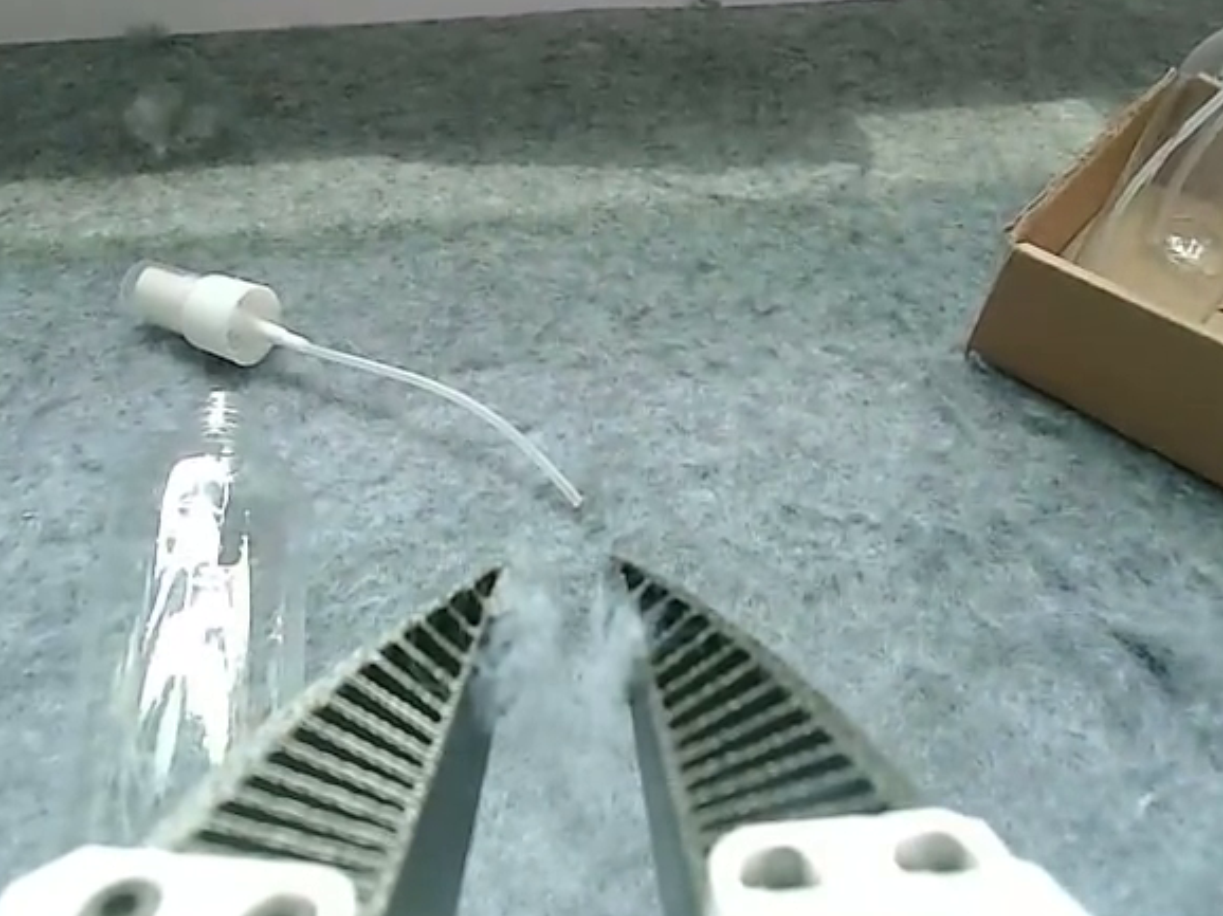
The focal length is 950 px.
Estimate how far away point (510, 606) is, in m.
0.125
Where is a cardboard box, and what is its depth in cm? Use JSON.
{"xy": [1107, 347], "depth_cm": 26.3}
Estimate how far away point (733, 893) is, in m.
0.073
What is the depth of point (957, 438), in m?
0.272
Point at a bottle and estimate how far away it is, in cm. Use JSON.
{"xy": [199, 654], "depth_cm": 21.3}
